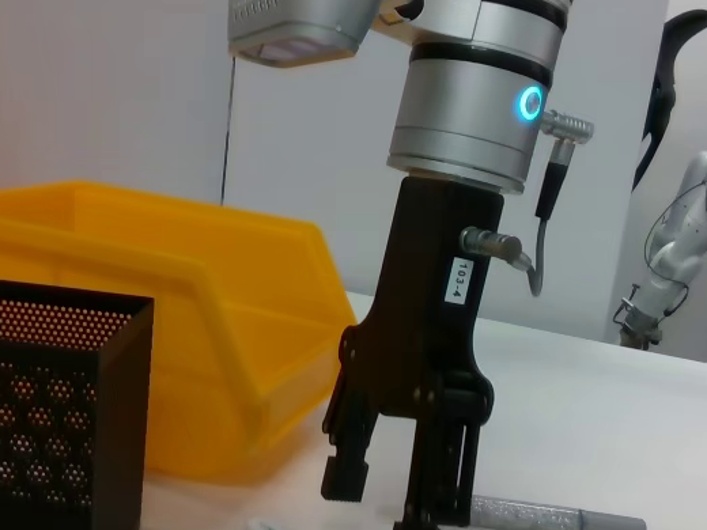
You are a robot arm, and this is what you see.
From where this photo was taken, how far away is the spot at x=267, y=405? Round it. Looks like 40 cm.
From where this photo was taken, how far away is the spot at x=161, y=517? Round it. Looks like 40 cm.
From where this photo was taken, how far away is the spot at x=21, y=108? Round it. Looks like 56 cm.
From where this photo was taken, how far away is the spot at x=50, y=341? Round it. Looks like 36 cm.
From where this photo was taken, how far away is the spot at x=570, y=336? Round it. Looks like 77 cm.
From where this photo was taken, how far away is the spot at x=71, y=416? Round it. Looks like 30 cm.
